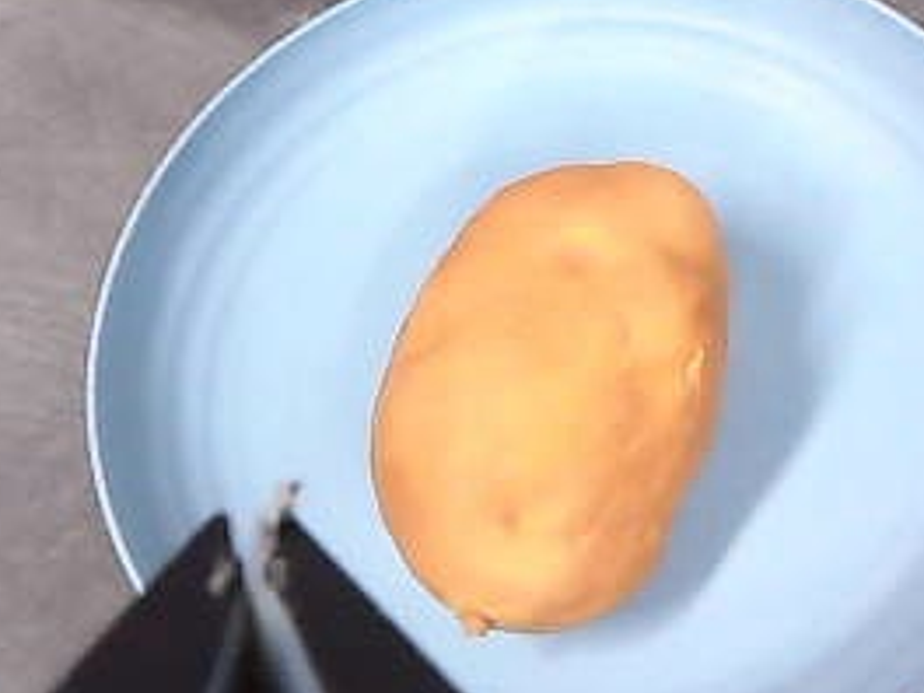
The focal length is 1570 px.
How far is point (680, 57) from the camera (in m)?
0.36
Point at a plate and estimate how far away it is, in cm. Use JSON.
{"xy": [880, 502], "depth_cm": 30.6}
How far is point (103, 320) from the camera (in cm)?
35.1
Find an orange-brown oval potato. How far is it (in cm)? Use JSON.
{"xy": [547, 411], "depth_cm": 27.7}
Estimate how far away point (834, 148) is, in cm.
34.1
